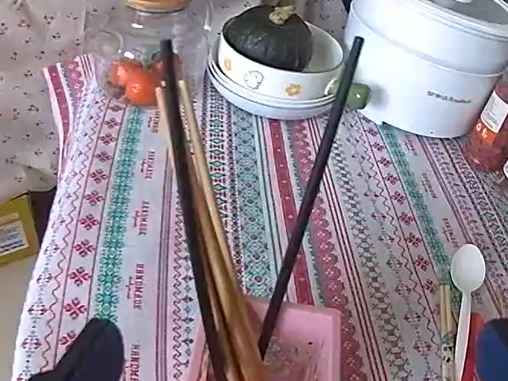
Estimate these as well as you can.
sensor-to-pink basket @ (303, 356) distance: 279 mm
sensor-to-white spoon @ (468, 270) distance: 429 mm
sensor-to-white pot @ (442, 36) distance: 480 mm
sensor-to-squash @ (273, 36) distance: 495 mm
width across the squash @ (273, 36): 100 mm
